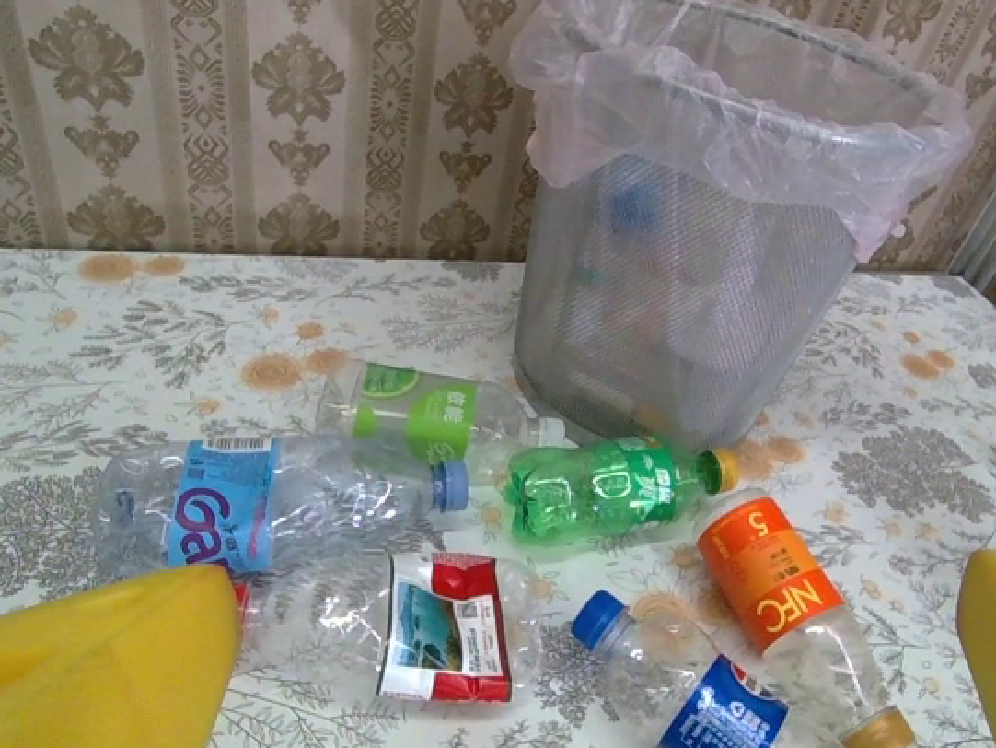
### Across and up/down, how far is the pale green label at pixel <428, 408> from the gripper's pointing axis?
9.9 cm left, 17.2 cm down

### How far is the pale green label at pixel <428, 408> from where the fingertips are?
approximately 37.7 cm

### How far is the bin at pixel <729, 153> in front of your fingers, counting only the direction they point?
approximately 29.4 cm

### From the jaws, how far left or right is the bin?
7.3 cm right

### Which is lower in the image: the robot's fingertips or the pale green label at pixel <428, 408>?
the robot's fingertips

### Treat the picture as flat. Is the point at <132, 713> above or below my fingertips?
below

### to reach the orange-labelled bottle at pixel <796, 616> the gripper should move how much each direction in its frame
11.9 cm right, 24.6 cm down, 22.1 cm forward

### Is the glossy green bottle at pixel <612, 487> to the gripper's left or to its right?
right

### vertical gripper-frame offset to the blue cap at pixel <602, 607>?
23.2 cm down

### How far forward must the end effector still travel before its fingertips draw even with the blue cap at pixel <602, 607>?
approximately 21.4 cm

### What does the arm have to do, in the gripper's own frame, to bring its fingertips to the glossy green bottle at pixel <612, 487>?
1.8 cm right, 21.1 cm down, 29.1 cm forward

